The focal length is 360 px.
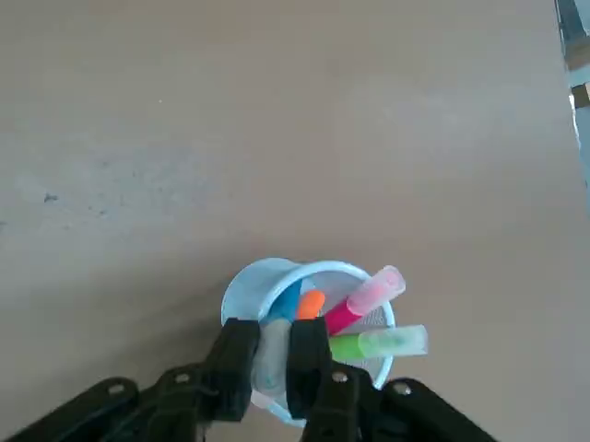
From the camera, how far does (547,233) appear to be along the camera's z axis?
16.04 inches

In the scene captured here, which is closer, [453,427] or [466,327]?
[453,427]

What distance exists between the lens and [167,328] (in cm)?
25.1

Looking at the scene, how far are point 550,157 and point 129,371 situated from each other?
481mm

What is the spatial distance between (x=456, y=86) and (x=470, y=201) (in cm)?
11.9

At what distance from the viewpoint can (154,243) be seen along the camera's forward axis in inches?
9.82

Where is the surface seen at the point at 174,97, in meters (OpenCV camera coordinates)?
(-0.090, -0.093, 0.258)

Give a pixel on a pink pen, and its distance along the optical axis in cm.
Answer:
[364,299], 20.4 cm

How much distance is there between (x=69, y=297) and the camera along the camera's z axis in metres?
0.23

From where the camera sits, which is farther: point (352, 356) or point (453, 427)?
point (352, 356)

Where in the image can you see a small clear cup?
(241,287)

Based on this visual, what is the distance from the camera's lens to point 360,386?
0.10 m

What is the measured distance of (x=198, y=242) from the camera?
261 mm

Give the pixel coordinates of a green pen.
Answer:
(378, 343)

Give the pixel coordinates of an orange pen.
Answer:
(311, 304)

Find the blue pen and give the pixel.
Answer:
(277,343)

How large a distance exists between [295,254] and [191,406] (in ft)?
0.67

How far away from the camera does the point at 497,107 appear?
38.4 centimetres

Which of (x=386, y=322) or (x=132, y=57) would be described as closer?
(x=386, y=322)

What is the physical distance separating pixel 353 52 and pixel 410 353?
0.26 m

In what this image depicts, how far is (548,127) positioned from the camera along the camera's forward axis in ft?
1.36

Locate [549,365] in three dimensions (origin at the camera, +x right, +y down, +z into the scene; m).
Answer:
(0.287, 0.160, 0.402)
